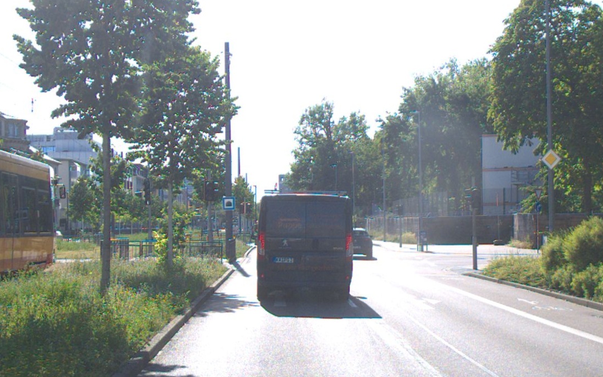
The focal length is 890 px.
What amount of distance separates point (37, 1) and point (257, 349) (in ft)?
24.0

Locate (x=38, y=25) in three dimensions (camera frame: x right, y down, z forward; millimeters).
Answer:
(-4511, -2653, 15430)

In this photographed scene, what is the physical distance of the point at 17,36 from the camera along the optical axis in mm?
16291

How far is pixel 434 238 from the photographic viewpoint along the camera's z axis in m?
70.7

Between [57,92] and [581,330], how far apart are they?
9.38 meters

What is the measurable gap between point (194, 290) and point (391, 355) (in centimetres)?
861

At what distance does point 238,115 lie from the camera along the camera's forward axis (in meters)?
25.4

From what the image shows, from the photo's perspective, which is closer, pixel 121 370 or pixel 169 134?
pixel 121 370

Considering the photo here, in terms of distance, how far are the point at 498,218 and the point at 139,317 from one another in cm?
5963

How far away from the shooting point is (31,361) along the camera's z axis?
7812 mm

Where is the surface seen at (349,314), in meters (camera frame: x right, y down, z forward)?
(0.87, 2.15, 15.96)

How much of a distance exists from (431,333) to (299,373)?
4427 millimetres

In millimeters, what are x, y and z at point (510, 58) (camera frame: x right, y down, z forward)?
(6699, -3950, 28837)

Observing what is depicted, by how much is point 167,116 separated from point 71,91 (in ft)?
30.2

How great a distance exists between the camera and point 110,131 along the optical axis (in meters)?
15.6

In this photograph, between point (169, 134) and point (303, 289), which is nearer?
point (303, 289)

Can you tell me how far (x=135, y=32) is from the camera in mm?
15093

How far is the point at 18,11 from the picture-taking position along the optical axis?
51.5 feet

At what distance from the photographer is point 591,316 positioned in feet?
53.7

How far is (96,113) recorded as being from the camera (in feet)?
50.3

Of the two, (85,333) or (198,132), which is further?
(198,132)

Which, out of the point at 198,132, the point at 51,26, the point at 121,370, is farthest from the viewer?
the point at 198,132

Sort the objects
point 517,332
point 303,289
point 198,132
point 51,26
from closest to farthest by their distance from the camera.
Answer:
1. point 517,332
2. point 51,26
3. point 303,289
4. point 198,132
